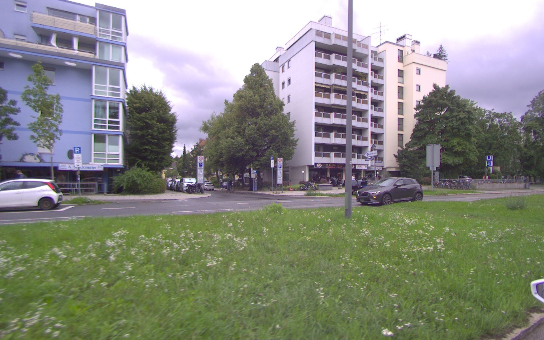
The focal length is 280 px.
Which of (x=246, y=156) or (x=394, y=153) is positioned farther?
(x=394, y=153)

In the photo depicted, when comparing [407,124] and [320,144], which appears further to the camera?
[407,124]

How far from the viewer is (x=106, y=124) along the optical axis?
77.7 ft

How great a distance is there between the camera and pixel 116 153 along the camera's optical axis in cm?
2411

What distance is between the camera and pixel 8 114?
62.7 feet

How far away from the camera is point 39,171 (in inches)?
952

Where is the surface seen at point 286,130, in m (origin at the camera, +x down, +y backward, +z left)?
(-5.23, -36.55, -1.55)

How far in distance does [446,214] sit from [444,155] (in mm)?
36352

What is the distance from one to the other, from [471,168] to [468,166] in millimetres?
1366

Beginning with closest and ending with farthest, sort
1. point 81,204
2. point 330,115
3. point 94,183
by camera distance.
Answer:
point 81,204 < point 94,183 < point 330,115

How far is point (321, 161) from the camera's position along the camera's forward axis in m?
41.1

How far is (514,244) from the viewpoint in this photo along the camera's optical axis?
16.1 feet

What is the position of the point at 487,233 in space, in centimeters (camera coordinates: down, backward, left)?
(126, -601, -460)

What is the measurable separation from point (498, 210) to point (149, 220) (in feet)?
40.2

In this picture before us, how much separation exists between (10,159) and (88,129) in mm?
5470

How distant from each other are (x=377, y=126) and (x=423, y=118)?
7612 mm

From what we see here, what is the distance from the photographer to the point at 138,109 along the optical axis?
1014 inches

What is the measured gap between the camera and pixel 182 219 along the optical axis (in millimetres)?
7574

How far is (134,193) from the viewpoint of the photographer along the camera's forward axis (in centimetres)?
2275

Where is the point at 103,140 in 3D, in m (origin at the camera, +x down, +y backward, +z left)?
(-2.53, -23.72, 14.52)

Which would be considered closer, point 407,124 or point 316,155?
point 316,155

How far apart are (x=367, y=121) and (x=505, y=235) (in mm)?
41401

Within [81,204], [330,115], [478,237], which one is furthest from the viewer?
[330,115]
